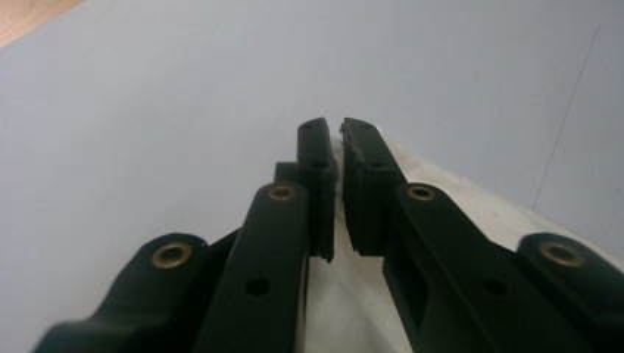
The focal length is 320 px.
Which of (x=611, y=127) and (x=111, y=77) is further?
(x=611, y=127)

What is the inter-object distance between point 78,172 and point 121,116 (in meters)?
0.036

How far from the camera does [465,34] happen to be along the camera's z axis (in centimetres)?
22.8

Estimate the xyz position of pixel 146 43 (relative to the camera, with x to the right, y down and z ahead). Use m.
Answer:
(-0.102, -0.082, 0.195)

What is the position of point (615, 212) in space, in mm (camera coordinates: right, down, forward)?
(166, 20, 173)

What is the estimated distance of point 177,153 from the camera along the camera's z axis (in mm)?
162

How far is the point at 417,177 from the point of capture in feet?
0.561

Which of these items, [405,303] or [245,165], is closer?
[405,303]

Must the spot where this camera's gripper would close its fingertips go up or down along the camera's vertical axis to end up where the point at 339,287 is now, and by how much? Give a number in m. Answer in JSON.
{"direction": "down", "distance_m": 0.054}

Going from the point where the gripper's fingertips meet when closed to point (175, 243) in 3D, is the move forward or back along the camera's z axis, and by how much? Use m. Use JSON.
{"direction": "back", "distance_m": 0.041}

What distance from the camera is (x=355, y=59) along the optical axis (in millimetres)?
206

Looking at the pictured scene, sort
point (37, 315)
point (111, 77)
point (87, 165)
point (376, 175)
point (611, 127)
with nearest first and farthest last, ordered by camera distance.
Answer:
point (376, 175) < point (37, 315) < point (87, 165) < point (111, 77) < point (611, 127)

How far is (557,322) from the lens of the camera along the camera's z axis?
48mm

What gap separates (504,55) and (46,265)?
11.30 inches

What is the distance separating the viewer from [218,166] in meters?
0.161

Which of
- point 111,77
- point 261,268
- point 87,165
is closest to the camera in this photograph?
point 261,268

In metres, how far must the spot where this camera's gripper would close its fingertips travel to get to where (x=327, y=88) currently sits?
0.098

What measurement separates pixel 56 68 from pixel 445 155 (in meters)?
0.225

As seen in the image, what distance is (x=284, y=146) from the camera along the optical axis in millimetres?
171

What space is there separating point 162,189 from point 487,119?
188mm

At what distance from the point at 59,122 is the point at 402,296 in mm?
185

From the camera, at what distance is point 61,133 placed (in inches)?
6.37

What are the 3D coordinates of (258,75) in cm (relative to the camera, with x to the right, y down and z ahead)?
(-3.2, -6.1, 19.2)

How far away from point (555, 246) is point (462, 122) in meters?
0.141

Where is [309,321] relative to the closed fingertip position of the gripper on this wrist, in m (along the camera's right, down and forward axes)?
(-0.006, 0.065, 0.026)

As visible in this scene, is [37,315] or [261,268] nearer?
[261,268]

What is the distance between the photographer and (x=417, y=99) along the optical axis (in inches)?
7.75
